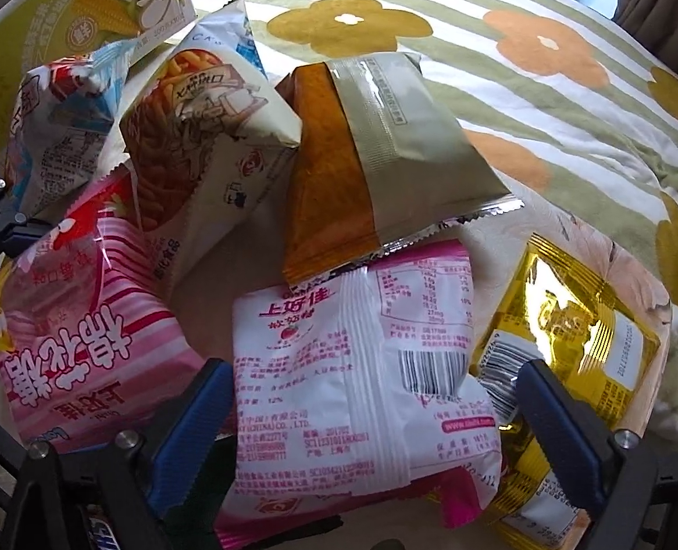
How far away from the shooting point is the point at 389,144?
12.0cm

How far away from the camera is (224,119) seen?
3.87 inches

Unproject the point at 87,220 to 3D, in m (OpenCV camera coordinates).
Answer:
(-0.093, -0.019, 0.106)

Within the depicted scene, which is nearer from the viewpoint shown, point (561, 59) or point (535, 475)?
point (535, 475)

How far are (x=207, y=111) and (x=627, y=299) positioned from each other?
0.636 feet

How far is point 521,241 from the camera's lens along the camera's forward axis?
0.490ft

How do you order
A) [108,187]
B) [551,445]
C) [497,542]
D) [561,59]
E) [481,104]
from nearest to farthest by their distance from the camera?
[551,445] → [497,542] → [108,187] → [481,104] → [561,59]

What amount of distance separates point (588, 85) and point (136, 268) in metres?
0.69

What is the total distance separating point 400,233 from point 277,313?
53mm

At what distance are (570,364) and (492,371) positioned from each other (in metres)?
0.03

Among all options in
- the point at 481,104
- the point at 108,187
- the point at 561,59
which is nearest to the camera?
the point at 108,187

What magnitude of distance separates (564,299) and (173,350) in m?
0.14

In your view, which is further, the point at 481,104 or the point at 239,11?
the point at 481,104

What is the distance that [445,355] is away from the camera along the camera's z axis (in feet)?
0.32

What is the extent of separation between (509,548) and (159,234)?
18.3 cm

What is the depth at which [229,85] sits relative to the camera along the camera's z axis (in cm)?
9.9

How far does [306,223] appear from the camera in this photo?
0.414ft

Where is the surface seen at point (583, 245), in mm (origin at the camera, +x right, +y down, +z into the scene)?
(119, -14, 146)

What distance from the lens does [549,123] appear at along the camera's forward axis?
16.41 inches

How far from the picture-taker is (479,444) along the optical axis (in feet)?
0.25

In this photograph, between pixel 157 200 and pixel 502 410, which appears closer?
pixel 502 410

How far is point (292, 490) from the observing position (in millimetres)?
73

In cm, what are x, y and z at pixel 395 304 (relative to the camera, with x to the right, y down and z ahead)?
(1.7, 0.9, 10.7)
